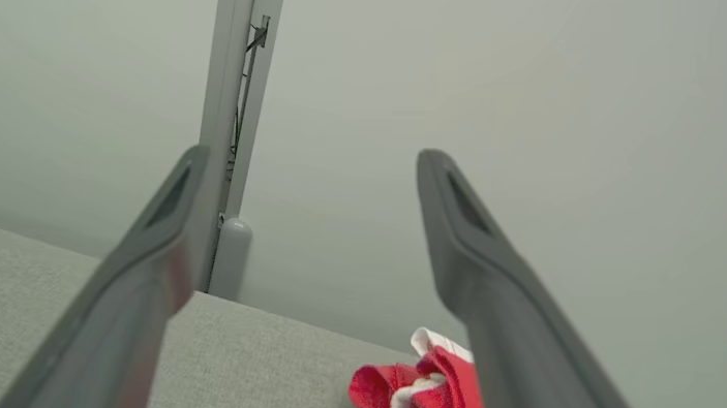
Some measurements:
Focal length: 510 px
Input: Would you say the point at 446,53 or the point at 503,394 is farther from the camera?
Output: The point at 446,53 is farther.
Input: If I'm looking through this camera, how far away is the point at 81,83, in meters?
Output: I'd say 0.560 m.
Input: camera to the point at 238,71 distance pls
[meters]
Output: It's about 0.542 m away.
